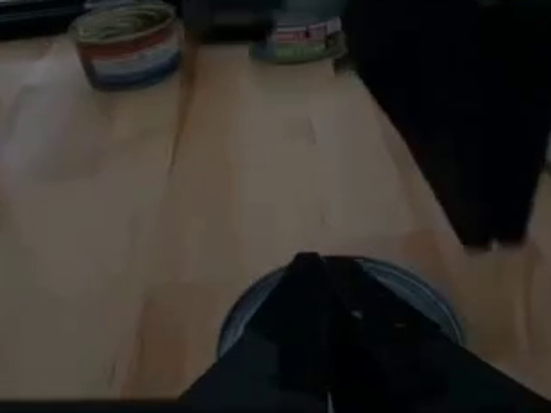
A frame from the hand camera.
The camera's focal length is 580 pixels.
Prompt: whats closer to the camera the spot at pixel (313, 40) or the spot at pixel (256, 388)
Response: That's the spot at pixel (256, 388).

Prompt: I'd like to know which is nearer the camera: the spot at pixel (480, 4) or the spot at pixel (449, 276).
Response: The spot at pixel (480, 4) is closer.

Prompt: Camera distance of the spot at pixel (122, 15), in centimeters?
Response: Estimated at 47.5 cm.

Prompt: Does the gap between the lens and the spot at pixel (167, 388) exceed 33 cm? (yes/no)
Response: no

